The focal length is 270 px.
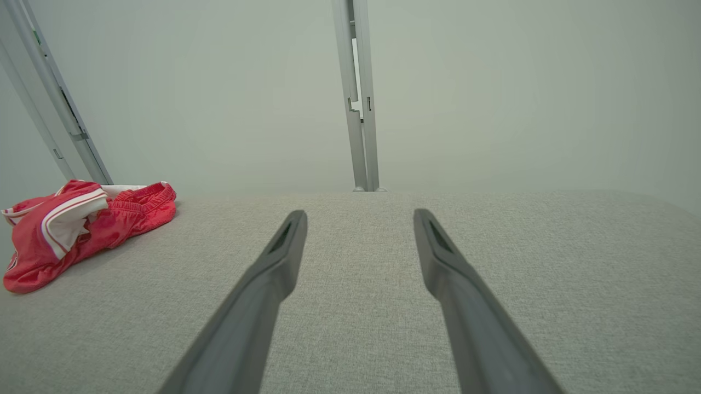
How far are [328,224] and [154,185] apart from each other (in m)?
0.409

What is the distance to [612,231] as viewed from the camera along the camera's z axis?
1.058ft

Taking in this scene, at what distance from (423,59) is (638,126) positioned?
533 millimetres

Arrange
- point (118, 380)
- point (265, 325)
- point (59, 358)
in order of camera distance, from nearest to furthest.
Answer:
1. point (265, 325)
2. point (118, 380)
3. point (59, 358)

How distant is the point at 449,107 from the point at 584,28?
12.25 inches

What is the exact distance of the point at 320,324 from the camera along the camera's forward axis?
247mm

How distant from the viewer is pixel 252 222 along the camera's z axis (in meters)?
0.431

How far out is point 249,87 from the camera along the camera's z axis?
2.521ft

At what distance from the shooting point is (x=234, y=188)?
0.940 metres

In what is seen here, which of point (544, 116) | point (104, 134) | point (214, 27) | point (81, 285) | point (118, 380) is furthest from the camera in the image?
point (104, 134)

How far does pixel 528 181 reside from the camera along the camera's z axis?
2.365 feet

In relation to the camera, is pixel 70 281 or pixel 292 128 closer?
pixel 70 281

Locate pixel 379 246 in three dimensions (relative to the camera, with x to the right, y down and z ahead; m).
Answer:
(0.037, 0.062, 0.336)

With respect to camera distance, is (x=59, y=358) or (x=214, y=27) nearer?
(x=59, y=358)

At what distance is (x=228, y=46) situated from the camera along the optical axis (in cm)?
72.8

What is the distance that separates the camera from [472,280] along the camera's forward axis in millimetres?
75

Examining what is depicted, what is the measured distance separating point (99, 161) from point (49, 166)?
16.6 centimetres

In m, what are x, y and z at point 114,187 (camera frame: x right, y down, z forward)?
(-0.441, -0.016, 0.495)

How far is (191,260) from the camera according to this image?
1.165 ft

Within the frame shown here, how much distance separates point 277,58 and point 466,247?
0.673 metres

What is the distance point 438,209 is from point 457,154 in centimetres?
37.8

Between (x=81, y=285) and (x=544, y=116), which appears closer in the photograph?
(x=81, y=285)

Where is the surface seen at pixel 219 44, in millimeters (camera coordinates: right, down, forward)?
(-357, -420, 730)
